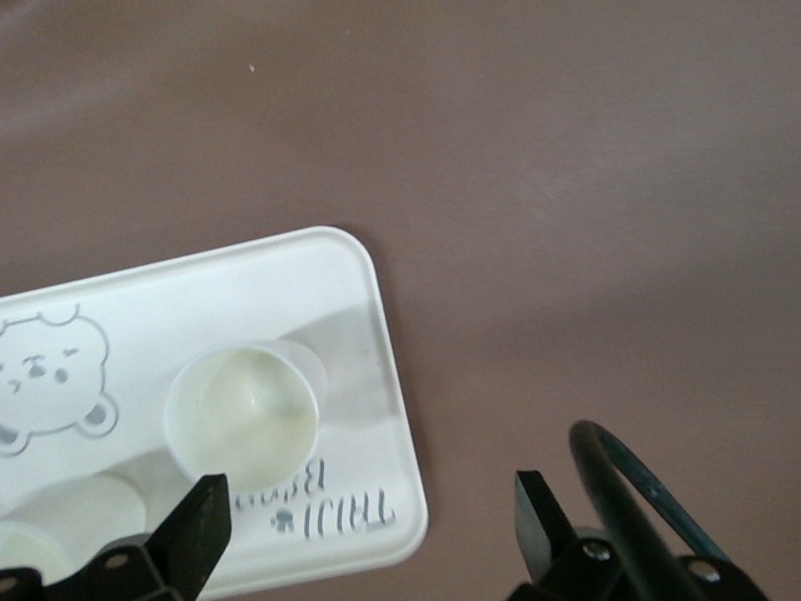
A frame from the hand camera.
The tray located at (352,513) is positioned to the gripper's left.
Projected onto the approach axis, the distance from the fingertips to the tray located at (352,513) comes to 147mm.
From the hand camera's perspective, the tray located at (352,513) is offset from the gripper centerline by 98mm down.
